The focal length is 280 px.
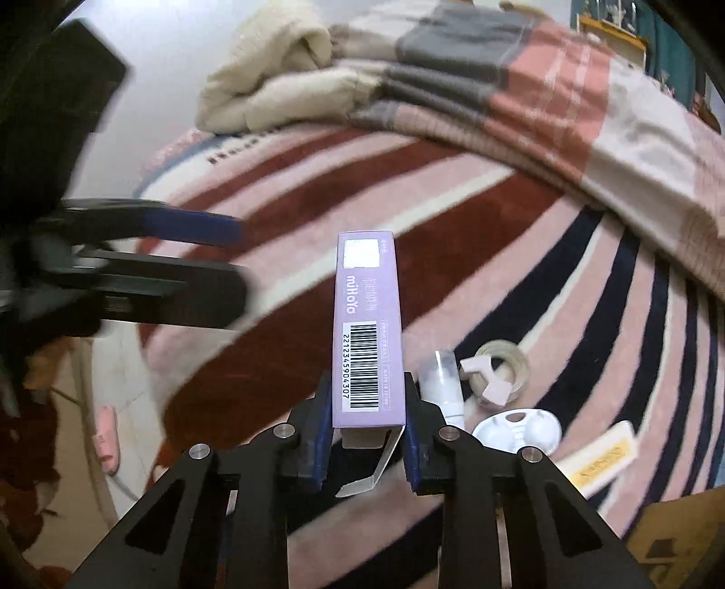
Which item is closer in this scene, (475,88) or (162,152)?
(475,88)

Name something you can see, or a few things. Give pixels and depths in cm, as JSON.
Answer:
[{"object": "long purple cardboard box", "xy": [366, 335], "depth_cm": 10.2}]

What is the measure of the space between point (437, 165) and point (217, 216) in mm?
291

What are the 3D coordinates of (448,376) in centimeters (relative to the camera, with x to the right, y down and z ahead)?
(5.0, 3.9, 15.2)

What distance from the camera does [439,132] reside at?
1.155 feet

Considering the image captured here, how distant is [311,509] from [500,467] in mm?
119

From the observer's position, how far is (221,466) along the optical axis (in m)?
0.06

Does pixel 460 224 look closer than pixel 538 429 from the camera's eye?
No

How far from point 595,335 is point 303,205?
0.31 m

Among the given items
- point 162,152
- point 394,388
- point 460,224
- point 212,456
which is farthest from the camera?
point 162,152

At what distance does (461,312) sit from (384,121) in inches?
14.34

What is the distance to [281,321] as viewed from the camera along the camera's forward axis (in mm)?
202

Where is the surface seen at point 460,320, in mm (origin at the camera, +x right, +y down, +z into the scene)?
(71, 9, 193)

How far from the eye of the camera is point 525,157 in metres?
0.30

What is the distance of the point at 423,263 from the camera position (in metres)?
0.23

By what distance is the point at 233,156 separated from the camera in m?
0.41

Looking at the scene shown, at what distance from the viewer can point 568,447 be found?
130mm

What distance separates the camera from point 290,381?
0.575 feet
